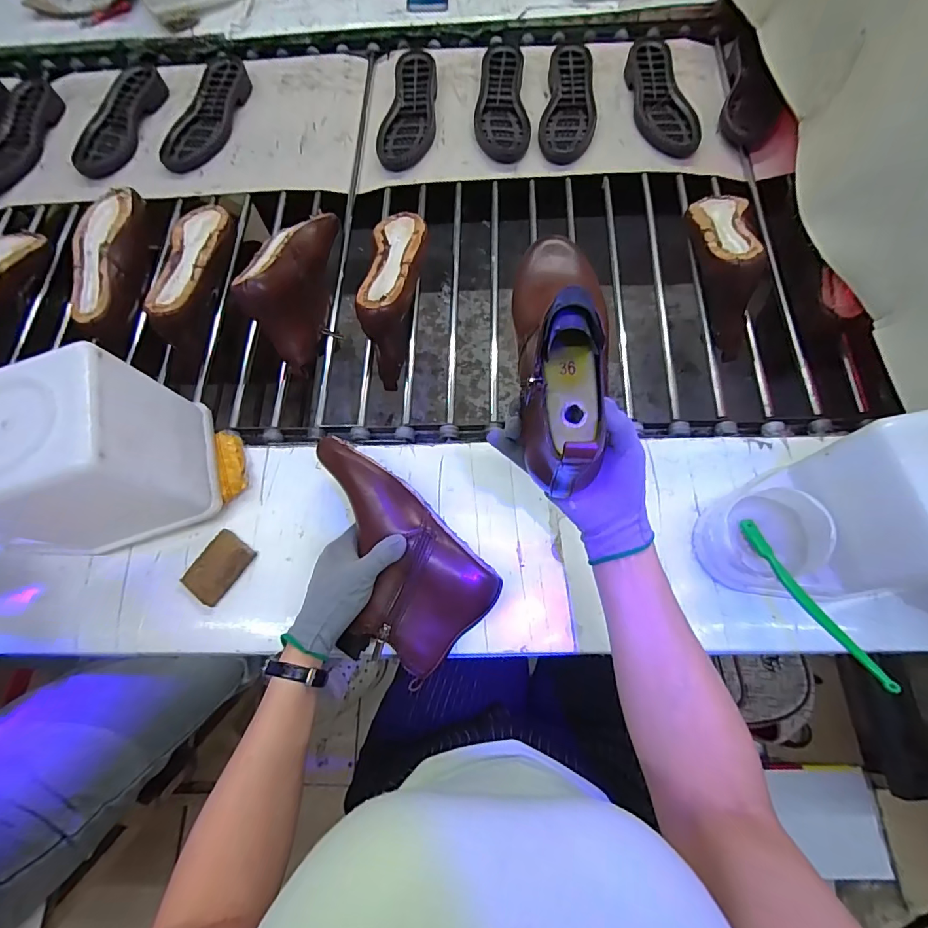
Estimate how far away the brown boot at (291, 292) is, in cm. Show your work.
Opposite edges: (321, 213), (296, 373)
Actual size parallel to the image plane ≈ 22.1 cm
Size in the image = sqrt((321 - 296)^2 + (373 - 213)^2) = 162 px
Focal length ≈ 450 px
Depth = focal length * actual size / size in the image = 450 * 22.1 / 162 = 61.4 cm
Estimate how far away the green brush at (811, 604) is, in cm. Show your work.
Opposite edges: (740, 522), (893, 694)
Actual size parallel to the image plane ≈ 20.2 cm
Size in the image = sqrt((893 - 740)^2 + (694 - 522)^2) = 230 px
Depth = focal length * actual size / size in the image = 450 * 20.2 / 230 = 39.5 cm
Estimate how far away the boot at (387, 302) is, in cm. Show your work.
Opposite edges: (416, 214), (386, 390)
Actual size parallel to the image plane ≈ 25.3 cm
Size in the image = sqrt((416 - 386)^2 + (390 - 214)^2) = 179 px
Depth = focal length * actual size / size in the image = 450 * 25.3 / 179 = 63.6 cm
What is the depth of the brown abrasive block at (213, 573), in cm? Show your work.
Opposite edges: (241, 540), (193, 597)
Actual size parallel to the image plane ≈ 8.1 cm
Size in the image = sqrt((241 - 193)^2 + (597 - 540)^2) = 75 px
Depth = focal length * actual size / size in the image = 450 * 8.1 / 75 = 48.6 cm
